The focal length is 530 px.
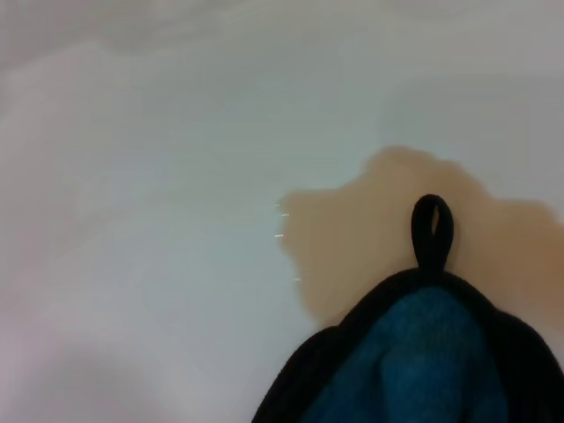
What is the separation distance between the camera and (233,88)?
0.263 m

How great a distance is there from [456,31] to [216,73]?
0.117m

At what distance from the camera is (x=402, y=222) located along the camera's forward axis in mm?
235

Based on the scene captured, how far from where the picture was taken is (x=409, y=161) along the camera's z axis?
239 mm

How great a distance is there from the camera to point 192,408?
0.768 ft

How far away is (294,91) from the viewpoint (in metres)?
0.255

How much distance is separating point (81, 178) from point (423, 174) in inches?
6.64

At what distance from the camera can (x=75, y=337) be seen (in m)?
0.255

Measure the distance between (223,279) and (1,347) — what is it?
116 mm

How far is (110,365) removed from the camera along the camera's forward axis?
0.248 m

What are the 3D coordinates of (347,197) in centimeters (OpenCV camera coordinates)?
(2.7, -0.7, 24.2)

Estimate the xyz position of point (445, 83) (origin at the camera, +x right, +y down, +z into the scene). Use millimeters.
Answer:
(71, -58, 242)

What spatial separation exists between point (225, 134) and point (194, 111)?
2.1 centimetres

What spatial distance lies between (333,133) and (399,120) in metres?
0.030

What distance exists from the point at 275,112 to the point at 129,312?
117mm

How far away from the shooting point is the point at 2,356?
0.852ft

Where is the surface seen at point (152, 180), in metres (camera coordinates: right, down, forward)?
(-0.066, -0.016, 0.263)

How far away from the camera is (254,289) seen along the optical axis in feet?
0.791
